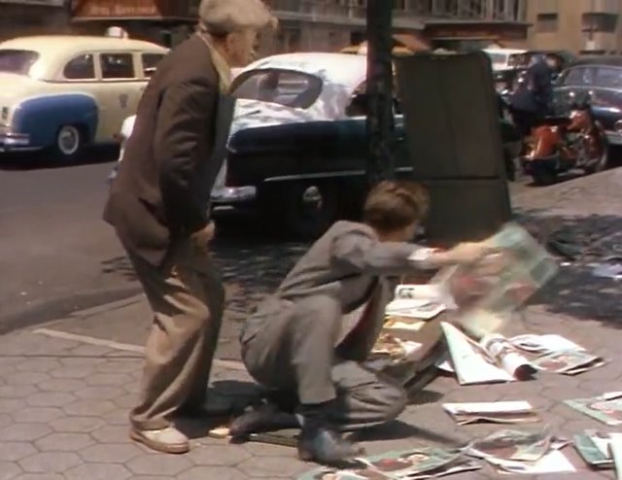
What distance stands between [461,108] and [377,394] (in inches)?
137

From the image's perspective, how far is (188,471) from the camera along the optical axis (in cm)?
473

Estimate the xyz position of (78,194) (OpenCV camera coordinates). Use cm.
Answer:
(-258, -50, 1321)

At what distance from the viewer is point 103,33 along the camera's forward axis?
91.9ft

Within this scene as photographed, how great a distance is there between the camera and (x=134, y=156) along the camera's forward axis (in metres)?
4.77

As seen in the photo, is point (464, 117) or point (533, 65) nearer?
point (464, 117)

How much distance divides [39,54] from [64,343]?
10.5 m

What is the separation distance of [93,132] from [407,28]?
3074 centimetres

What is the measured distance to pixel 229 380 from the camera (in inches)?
233

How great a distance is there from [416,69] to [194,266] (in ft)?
11.7

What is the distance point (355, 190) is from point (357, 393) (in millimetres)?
5561

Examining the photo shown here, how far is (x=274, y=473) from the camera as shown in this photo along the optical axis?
470 centimetres

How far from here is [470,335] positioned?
6.11 metres

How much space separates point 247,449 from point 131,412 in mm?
527

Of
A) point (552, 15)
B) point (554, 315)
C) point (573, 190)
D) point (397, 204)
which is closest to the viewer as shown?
point (397, 204)

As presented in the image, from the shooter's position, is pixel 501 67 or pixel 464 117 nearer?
pixel 464 117

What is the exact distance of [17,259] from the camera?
9.39 meters

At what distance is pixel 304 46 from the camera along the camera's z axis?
38.5 metres

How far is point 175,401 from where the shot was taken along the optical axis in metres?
4.95

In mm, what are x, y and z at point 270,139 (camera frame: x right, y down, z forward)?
(-335, -835, 9891)

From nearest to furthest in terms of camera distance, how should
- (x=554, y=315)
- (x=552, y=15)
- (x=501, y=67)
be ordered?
(x=554, y=315), (x=501, y=67), (x=552, y=15)

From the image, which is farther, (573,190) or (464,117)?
(573,190)

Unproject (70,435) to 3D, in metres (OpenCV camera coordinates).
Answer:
(-1.03, 0.84, 5.11)
